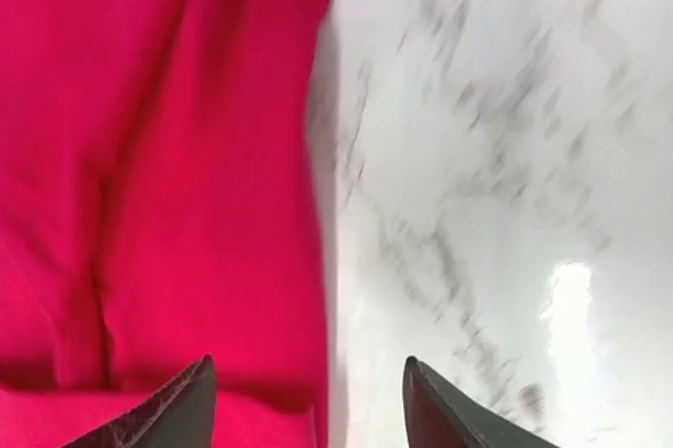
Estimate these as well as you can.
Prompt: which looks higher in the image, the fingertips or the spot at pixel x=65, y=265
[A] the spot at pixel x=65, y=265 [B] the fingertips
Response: A

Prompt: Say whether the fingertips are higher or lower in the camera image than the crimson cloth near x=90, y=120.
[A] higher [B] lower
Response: B

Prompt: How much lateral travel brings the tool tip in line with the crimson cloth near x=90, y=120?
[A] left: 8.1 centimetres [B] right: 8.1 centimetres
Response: A

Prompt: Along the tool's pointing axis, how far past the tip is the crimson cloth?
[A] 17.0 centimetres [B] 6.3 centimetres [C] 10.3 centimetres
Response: C

